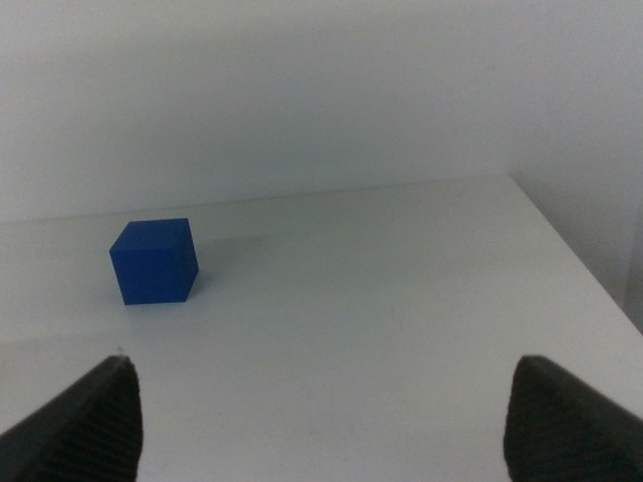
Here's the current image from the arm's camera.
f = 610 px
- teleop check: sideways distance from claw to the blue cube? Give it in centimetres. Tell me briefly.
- Something like 11 cm left.
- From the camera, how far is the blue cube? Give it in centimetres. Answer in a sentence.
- That's 46 cm.
